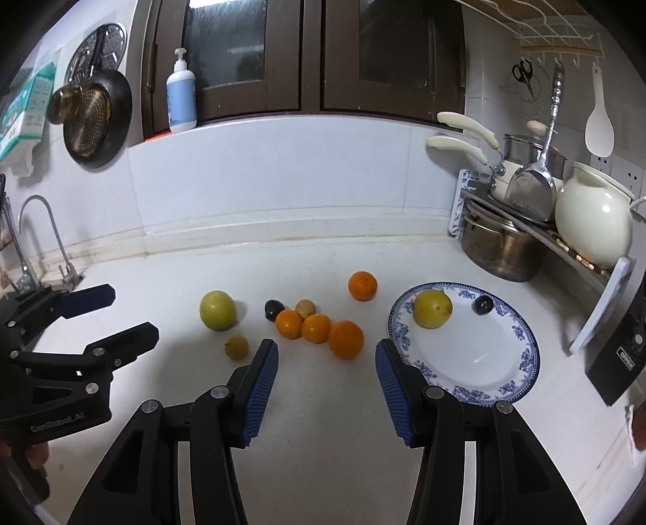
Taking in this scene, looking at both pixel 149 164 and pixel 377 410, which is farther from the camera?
pixel 149 164

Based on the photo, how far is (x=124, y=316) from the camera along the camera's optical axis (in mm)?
290

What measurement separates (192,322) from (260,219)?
0.828ft

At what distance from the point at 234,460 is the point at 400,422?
174mm

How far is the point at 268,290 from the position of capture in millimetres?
358

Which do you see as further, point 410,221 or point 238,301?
point 410,221

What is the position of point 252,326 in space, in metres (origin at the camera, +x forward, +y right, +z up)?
(0.297, -0.093, -0.061)

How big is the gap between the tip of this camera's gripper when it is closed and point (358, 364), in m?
0.140

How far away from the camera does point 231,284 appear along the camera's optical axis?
0.367m

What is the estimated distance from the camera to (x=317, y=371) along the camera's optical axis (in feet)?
0.806

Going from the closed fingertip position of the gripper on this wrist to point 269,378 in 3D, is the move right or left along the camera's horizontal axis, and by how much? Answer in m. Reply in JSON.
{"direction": "left", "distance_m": 0.024}

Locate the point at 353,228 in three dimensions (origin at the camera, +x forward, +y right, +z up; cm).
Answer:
(50.0, 5.4, 9.9)

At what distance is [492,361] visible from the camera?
241mm

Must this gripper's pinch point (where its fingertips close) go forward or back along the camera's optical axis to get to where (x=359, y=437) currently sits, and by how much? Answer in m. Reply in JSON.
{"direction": "forward", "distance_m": 0.054}

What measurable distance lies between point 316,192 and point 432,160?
0.257 m

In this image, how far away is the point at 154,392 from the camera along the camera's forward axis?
0.200m

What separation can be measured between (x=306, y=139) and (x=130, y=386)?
1.533 ft

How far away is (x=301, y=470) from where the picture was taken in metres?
0.157

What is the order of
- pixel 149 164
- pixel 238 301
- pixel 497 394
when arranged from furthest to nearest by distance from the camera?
pixel 149 164, pixel 238 301, pixel 497 394

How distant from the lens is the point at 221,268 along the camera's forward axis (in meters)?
0.404

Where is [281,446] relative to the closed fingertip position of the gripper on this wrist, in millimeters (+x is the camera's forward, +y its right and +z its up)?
(46, -40, -108)

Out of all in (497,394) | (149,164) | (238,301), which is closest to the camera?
(497,394)

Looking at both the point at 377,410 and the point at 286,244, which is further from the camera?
the point at 286,244

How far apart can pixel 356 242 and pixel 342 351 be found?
289 millimetres

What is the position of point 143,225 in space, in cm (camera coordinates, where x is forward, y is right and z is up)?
(42.9, -40.3, 11.5)

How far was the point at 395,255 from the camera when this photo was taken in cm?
45.2

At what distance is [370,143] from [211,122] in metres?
0.325
